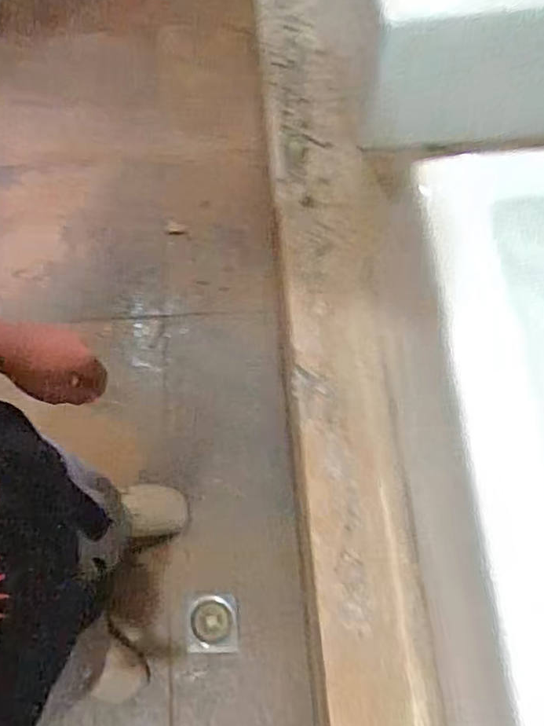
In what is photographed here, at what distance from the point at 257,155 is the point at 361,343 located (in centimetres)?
122.4

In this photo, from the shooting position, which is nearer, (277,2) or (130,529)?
(277,2)

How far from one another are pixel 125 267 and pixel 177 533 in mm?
679

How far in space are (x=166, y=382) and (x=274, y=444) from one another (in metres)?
0.295

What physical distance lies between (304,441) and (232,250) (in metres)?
1.057

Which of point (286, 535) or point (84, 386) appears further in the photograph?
point (286, 535)

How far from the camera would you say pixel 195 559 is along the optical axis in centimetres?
124.9

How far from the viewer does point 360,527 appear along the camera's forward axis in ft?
1.615

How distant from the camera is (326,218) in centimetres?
59.0

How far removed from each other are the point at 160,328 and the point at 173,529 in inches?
19.10

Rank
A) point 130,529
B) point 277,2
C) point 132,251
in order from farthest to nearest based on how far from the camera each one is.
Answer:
1. point 132,251
2. point 130,529
3. point 277,2

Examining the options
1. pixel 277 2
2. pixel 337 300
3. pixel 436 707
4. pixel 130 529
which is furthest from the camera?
pixel 130 529

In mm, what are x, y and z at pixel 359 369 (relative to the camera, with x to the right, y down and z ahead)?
(72, 5, 525)

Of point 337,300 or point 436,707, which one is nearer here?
point 436,707

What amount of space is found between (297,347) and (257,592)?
85.4cm

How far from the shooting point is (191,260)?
1.507 meters

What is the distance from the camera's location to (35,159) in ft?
5.193

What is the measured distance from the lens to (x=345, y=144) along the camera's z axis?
62.1cm

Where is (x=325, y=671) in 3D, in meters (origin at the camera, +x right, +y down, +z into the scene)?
(0.037, 0.234, 0.472)

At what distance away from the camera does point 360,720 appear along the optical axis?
460mm

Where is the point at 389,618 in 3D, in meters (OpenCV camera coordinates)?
(0.086, 0.193, 0.473)

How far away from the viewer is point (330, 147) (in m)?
0.616

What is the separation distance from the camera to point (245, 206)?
1.556 metres
